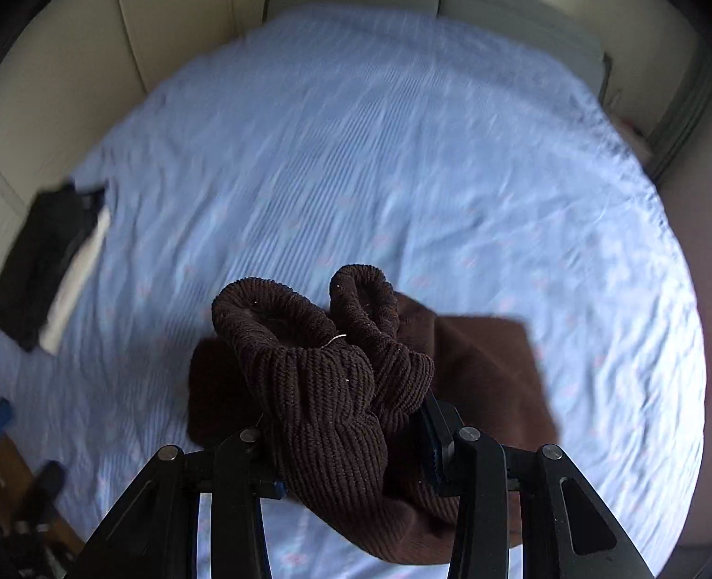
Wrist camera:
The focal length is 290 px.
Estimate the distance between the camera and point [186, 404]. A rough figure will do. Reply in plain English. That's 23 cm.
Estimate the distance between the camera and point [210, 125]. A rough figure will do. Reply in plain English. That's 44 cm.
Estimate the distance between the camera and point [183, 190]. A rough figure will do. Reply in plain English. That's 36 cm.
Estimate the distance between the camera and point [369, 238]. A rough figure will do. Reply in plain English. That's 32 cm.
Estimate the distance between the camera and point [358, 176]. A rough figure will do. Reply in plain English. That's 36 cm.
